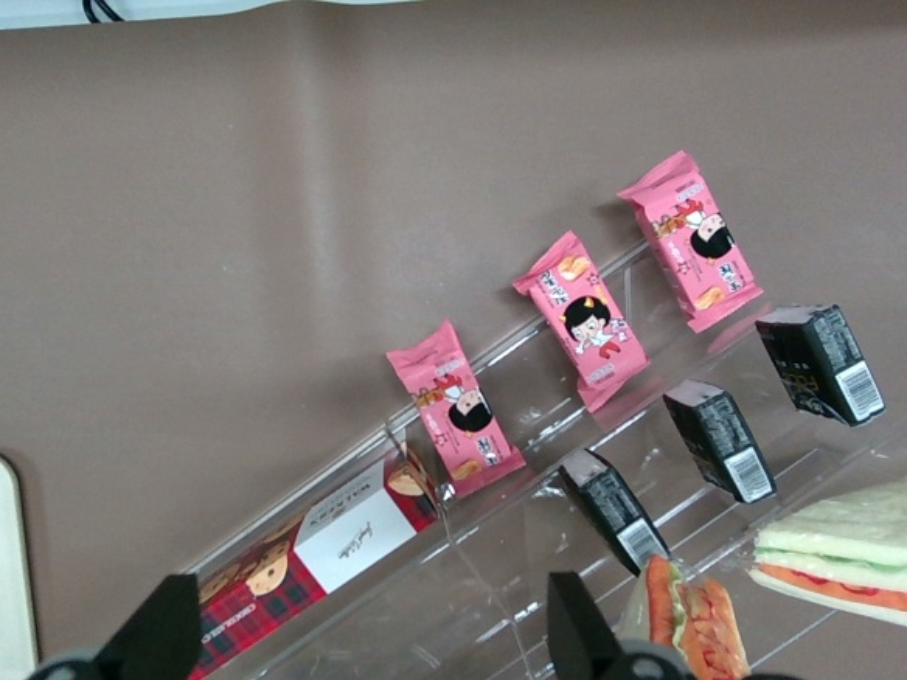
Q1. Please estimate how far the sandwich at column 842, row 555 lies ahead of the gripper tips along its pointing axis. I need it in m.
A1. 0.158 m

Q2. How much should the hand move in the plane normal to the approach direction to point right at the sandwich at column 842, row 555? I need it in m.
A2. right 0.238 m; down 0.065 m

